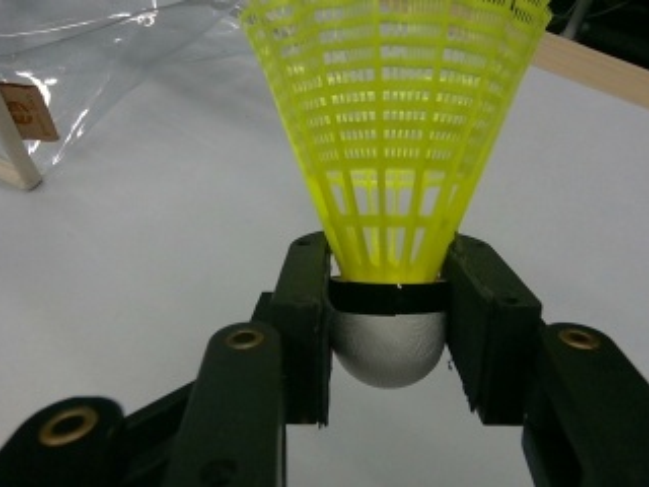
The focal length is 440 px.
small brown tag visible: Yes.
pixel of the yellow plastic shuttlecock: [392, 132]
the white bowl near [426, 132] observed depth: Not visible.
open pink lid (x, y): Not in the image.
